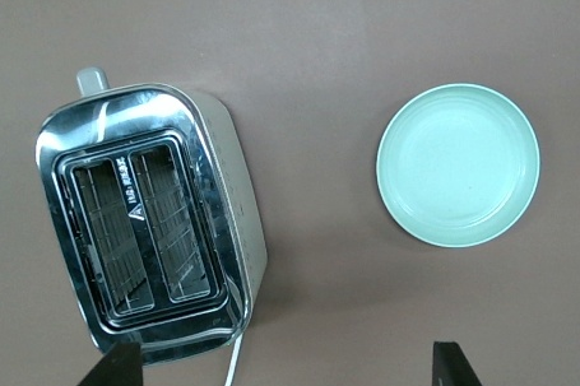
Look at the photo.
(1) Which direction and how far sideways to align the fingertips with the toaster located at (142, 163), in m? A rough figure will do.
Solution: 0.15 meters to the left.
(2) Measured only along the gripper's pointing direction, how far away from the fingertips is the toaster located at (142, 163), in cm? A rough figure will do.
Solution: 28 centimeters.
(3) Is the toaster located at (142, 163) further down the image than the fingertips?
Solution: No.
